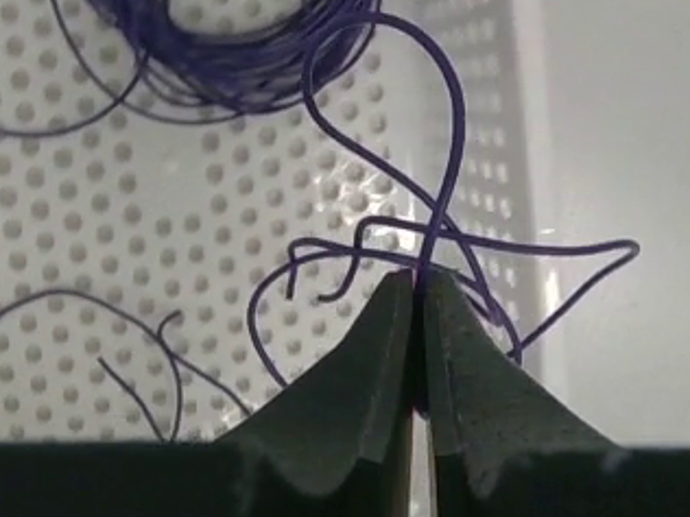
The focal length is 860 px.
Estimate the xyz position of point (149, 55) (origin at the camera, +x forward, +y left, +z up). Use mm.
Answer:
(313, 70, 74)

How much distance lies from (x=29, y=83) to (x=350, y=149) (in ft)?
0.388

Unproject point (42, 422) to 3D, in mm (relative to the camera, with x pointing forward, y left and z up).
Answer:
(340, 113, -61)

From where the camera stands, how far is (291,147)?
0.329m

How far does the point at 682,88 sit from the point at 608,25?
0.140ft

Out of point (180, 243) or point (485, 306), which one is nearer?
point (485, 306)

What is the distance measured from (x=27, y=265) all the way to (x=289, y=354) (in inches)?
4.05

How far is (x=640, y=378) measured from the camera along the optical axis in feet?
1.203

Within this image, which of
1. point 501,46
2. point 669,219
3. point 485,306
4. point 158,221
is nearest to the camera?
point 501,46

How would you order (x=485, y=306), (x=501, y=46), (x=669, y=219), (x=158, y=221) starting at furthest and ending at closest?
(x=669, y=219) > (x=158, y=221) > (x=485, y=306) > (x=501, y=46)

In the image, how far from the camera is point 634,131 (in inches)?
13.65

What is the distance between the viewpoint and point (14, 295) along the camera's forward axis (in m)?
0.331

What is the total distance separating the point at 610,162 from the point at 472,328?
0.847 ft

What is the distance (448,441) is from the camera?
3.11 inches

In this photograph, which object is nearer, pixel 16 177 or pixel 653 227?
pixel 16 177

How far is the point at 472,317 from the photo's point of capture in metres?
0.119

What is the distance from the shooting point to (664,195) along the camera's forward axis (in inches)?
13.89

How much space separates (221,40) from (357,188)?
75 mm

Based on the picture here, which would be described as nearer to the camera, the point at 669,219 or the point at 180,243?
the point at 180,243

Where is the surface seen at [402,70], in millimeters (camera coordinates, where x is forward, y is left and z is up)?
(326, -22, 73)

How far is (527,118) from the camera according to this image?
253 millimetres

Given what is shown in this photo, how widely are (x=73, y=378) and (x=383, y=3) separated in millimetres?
185

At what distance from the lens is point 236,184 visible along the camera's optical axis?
0.330m
